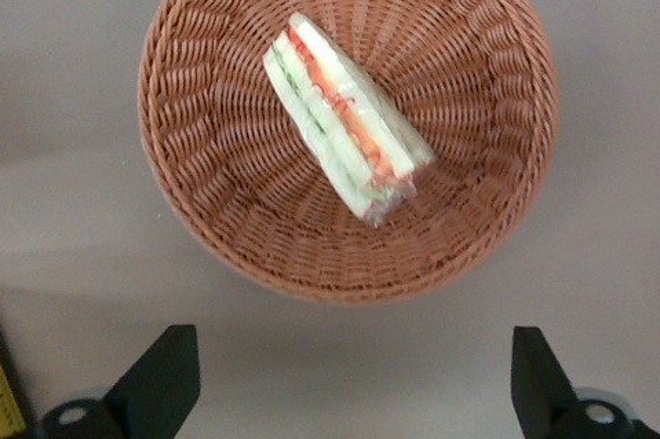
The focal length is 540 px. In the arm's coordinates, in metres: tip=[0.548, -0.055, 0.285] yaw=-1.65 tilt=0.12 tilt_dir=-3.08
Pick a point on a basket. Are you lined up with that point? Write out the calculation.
Basket: at (418, 3)
Where the gripper would land: (371, 177)
Error right in the picture ≈ 0.034 m
Error up in the picture ≈ 0.097 m
Picture right, in the arm's axes = (cos(yaw), sin(yaw)) = (cos(-1.65), sin(-1.65)) = (-0.079, -0.997)
Picture up, in the arm's axes = (-sin(yaw), cos(yaw)) = (0.997, -0.079)
Move = error right * picture right + error up * picture up = 0.034 * (-0.079, -0.997) + 0.097 * (0.997, -0.079) = (0.094, -0.042) m
Target = tip + move = (0.548, -0.055) + (0.094, -0.042) = (0.642, -0.097) m
Length of the move = sqrt(0.094^2 + (-0.042)^2) = 0.103 m
Lined up (within 0.02 m)? 0.103 >= 0.02, so no
